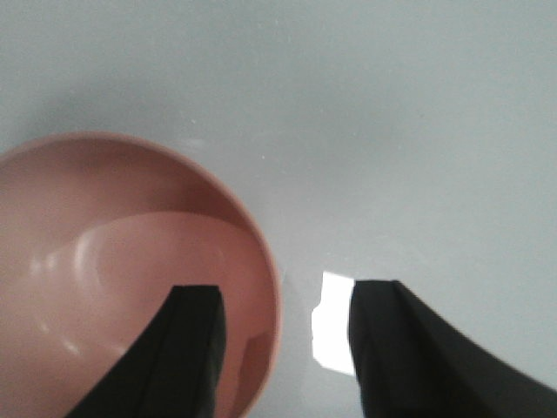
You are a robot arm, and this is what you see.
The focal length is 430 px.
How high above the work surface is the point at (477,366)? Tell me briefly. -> It's 141 millimetres up.
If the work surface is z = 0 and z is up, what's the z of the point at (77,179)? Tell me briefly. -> Its height is 38 millimetres.
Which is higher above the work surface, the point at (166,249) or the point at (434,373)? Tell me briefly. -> It's the point at (434,373).
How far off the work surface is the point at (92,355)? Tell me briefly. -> It's 17 millimetres up.
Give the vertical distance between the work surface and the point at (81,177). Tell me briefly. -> It's 38 millimetres up.
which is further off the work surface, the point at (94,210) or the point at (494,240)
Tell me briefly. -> It's the point at (94,210).
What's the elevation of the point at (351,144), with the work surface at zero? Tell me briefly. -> It's 0 millimetres up.
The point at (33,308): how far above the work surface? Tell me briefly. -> Its height is 20 millimetres.
